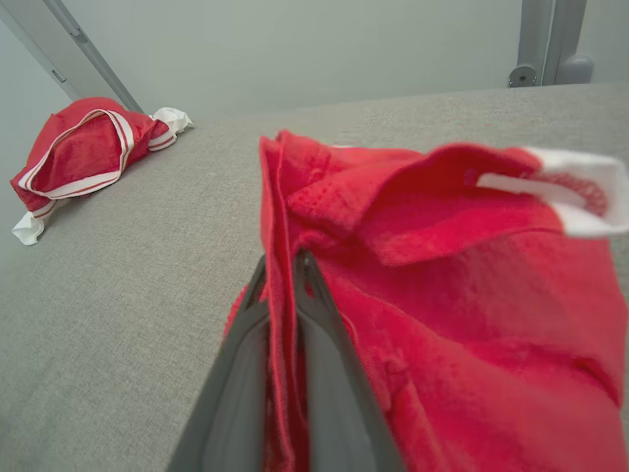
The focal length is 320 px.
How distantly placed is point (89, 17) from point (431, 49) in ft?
2.65

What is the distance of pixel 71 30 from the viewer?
75.8 cm

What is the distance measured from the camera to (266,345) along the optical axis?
2.82 inches

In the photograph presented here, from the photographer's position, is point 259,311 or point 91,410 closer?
point 259,311

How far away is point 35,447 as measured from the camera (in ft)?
0.65

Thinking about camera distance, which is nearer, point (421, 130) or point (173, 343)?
point (173, 343)

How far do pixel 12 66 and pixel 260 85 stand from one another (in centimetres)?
59.8

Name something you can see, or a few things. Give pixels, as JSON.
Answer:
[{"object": "red shorts", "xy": [445, 295]}]

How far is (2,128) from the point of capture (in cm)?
66.4

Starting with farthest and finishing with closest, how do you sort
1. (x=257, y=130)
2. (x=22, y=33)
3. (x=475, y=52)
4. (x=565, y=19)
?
1. (x=22, y=33)
2. (x=475, y=52)
3. (x=565, y=19)
4. (x=257, y=130)

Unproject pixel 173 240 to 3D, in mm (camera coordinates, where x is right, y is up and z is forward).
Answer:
(-124, -4, 275)

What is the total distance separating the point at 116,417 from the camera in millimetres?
189

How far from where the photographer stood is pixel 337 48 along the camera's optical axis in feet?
1.91

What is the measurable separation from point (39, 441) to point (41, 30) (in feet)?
3.17

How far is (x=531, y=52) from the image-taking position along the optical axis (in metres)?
0.49

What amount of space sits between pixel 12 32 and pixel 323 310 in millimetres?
1038

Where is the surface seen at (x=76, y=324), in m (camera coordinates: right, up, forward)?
(-0.203, -0.076, 0.252)

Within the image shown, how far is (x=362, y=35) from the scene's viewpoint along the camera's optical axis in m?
0.55
